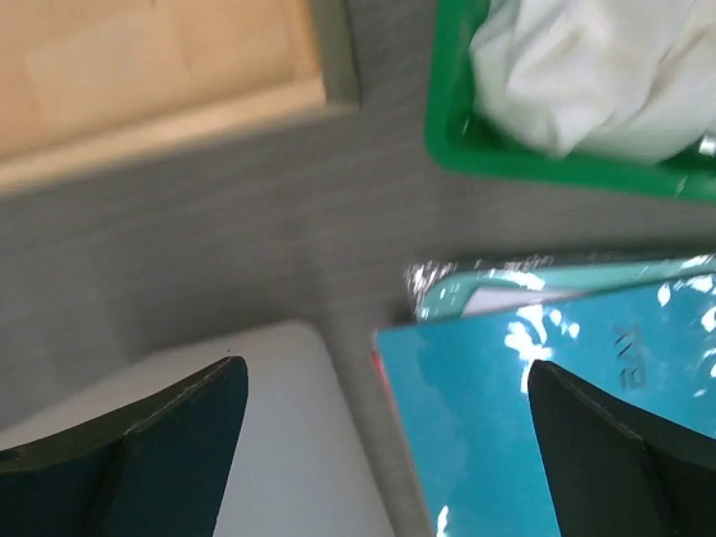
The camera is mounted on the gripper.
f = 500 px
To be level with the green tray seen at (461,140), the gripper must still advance 15.3 cm.
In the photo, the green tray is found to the right of the gripper.
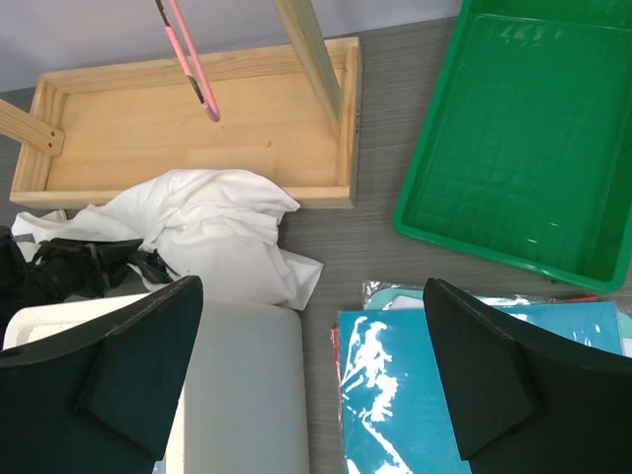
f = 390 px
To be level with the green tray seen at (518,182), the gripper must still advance 28.8 cm.
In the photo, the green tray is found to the right of the gripper.
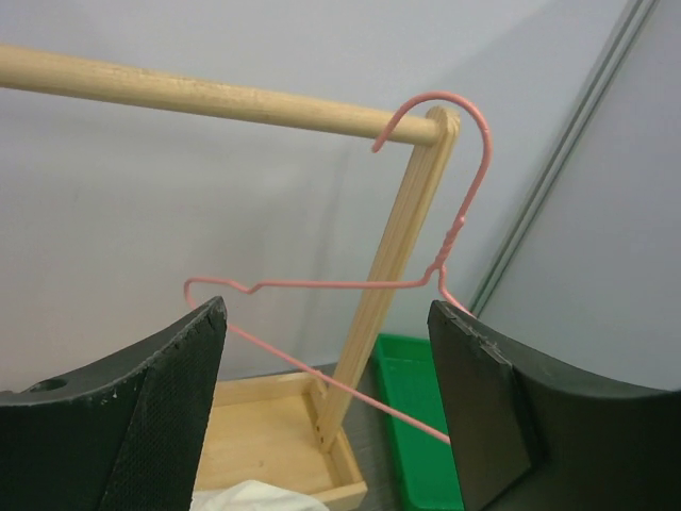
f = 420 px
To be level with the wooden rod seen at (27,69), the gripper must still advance 19.3 cm.
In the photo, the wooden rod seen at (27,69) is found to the left of the gripper.
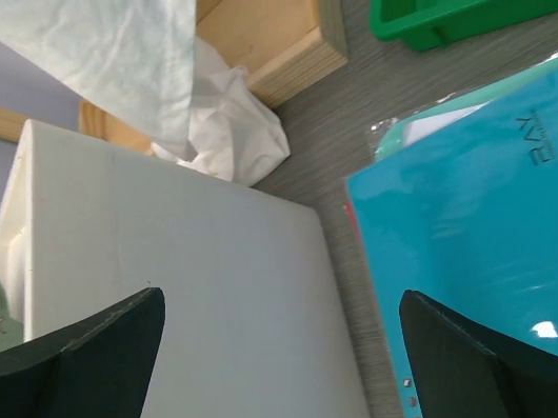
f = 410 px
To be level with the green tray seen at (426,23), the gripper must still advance 26.4 cm.
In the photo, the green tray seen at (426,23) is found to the right of the gripper.
